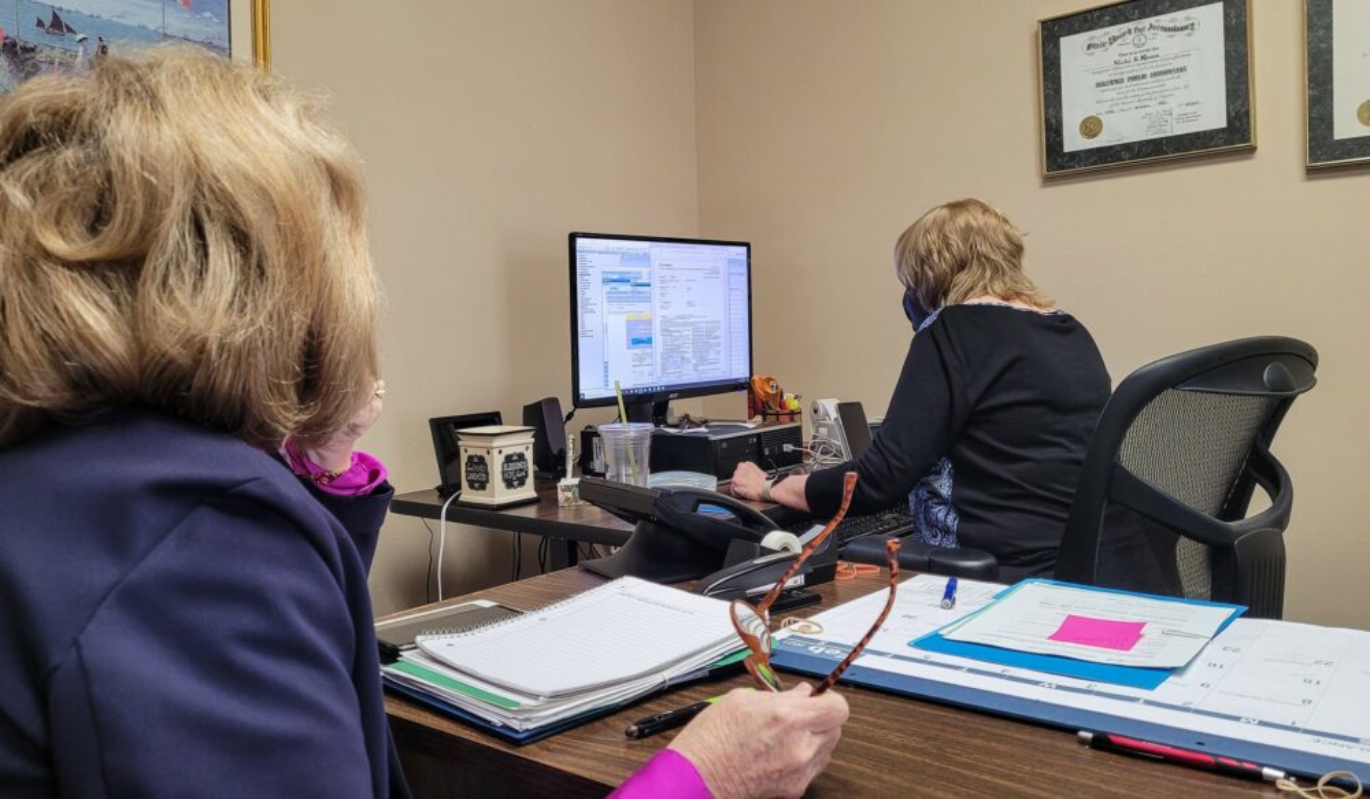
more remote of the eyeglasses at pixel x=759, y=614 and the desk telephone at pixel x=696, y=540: the desk telephone
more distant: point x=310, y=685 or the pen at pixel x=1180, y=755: the pen at pixel x=1180, y=755
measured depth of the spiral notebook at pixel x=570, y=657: 43.5 inches
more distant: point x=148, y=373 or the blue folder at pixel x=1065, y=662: the blue folder at pixel x=1065, y=662
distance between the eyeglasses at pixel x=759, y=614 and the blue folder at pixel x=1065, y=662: 10.2 inches
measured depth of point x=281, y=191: 34.1 inches
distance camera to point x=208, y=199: 33.2 inches
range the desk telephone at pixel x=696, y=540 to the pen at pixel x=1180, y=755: 23.0 inches
